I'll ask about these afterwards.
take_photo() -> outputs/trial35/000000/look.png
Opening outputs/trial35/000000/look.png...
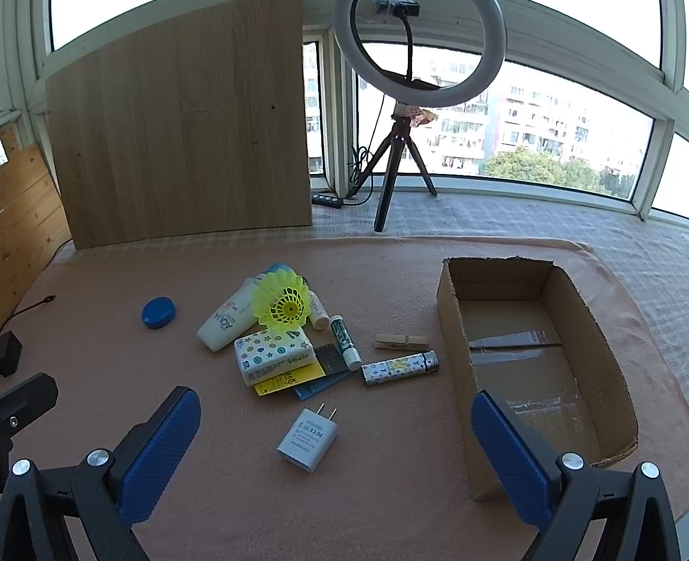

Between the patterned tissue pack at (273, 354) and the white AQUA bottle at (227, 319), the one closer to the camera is the patterned tissue pack.
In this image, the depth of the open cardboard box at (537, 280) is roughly 35.5cm.
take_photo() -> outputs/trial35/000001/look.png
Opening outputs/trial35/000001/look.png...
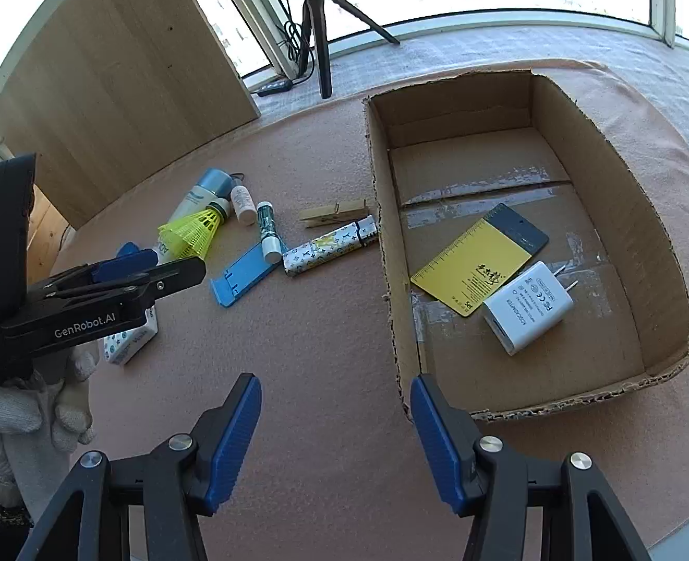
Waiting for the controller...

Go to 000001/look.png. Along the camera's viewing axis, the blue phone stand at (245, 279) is 26.7cm out.
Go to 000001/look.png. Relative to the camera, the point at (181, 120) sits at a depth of 40.7cm.
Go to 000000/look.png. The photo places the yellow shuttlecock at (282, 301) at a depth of 31.9cm.
